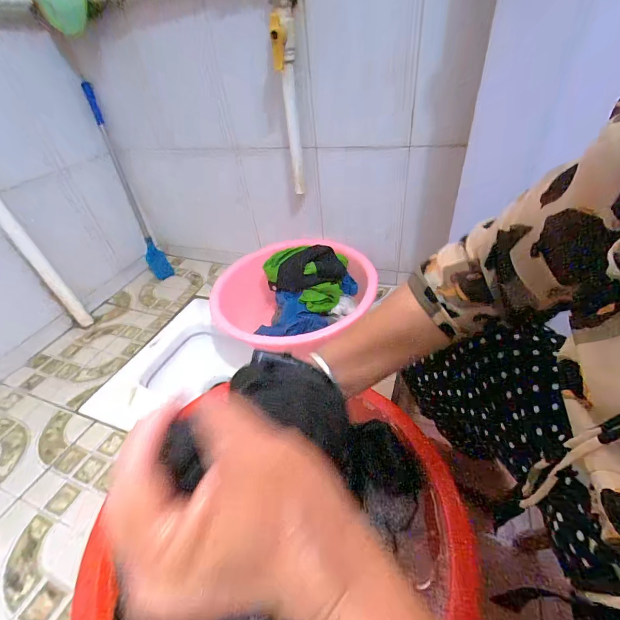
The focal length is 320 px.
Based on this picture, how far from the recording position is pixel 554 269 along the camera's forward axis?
25.3 cm

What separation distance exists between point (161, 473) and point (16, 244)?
33.82 inches

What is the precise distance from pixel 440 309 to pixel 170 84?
80.6cm

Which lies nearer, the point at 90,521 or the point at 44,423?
the point at 90,521

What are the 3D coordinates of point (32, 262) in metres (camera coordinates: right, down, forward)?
(-0.648, -0.112, 0.746)

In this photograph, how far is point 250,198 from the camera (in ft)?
3.044

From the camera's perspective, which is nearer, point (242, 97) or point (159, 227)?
point (242, 97)

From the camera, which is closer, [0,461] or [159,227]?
[0,461]

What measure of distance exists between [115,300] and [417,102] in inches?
36.92

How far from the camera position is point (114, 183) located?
916mm

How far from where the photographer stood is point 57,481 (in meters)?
0.545

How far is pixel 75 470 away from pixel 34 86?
2.785 ft

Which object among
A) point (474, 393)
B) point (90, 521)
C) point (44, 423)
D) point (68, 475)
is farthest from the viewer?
point (44, 423)

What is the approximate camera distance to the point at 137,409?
65.9cm

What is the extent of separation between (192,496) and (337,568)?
0.059 m

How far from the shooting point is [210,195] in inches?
36.34

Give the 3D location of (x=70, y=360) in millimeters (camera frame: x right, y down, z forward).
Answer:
(-586, 123, 783)

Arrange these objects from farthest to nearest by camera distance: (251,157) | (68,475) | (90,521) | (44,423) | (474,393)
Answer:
(251,157), (44,423), (68,475), (90,521), (474,393)

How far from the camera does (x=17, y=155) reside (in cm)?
79.9

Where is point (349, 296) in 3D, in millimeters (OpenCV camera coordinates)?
(96, -33, 779)

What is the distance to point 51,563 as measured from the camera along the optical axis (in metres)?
0.446

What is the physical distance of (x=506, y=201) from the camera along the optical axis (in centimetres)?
60.5

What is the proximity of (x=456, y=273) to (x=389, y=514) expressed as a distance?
283 mm
